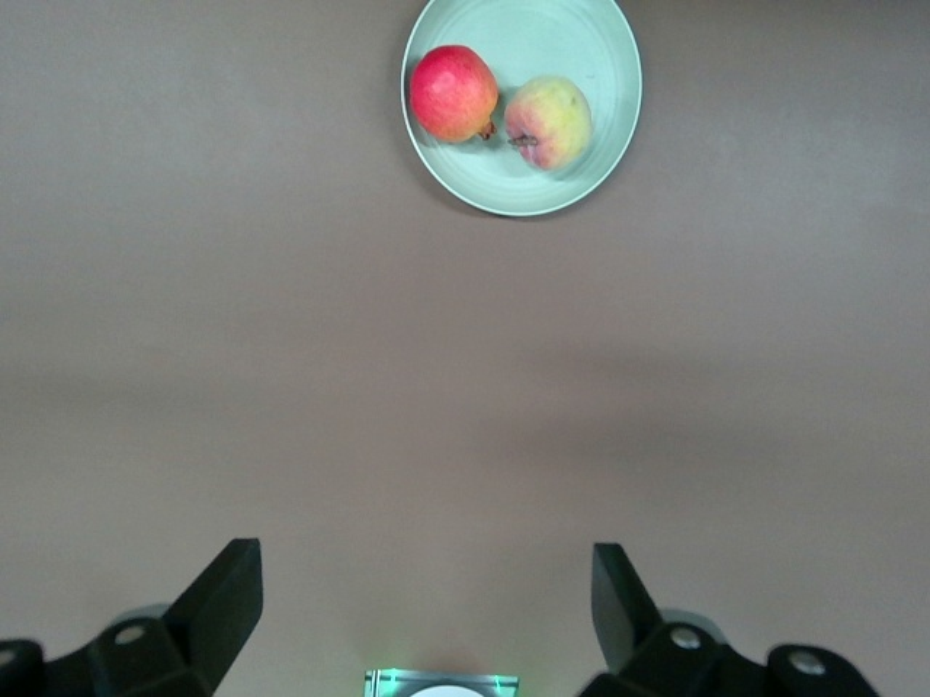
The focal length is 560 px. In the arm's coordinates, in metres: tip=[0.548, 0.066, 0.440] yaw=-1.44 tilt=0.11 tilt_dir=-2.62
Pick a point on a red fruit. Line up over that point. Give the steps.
Red fruit: at (454, 86)
Going straight down, the gripper lands at: (435, 317)
Offset right in the picture ~ 0.020 m
Offset up in the picture ~ 0.207 m
Picture right, in the arm's axes = (cos(yaw), sin(yaw)) = (cos(-1.44), sin(-1.44)) = (0.130, -0.991)
Picture up, in the arm's axes = (-sin(yaw), cos(yaw)) = (0.991, 0.130)
Move = offset right * picture right + offset up * picture up = 0.020 * (0.130, -0.991) + 0.207 * (0.991, 0.130) = (0.208, 0.007) m
Goal = tip + move = (0.548, 0.066) + (0.208, 0.007) = (0.756, 0.073) m
Length of the move = sqrt(0.208**2 + 0.007**2) = 0.208 m
Lined up to begin with (within 0.02 m)? 0.208 >= 0.02, so no
